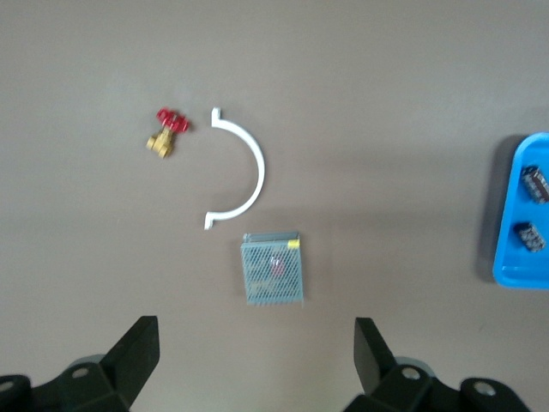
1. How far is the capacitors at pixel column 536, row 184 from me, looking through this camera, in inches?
About 21 in.
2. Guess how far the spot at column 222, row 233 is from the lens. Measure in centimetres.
Around 60 cm.
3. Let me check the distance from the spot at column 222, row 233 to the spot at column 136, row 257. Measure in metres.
My estimate is 0.17 m.
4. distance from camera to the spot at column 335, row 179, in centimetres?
Looks like 57 cm.
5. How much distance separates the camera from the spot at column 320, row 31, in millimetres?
Close to 520 mm.
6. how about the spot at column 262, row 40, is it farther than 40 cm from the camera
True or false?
true
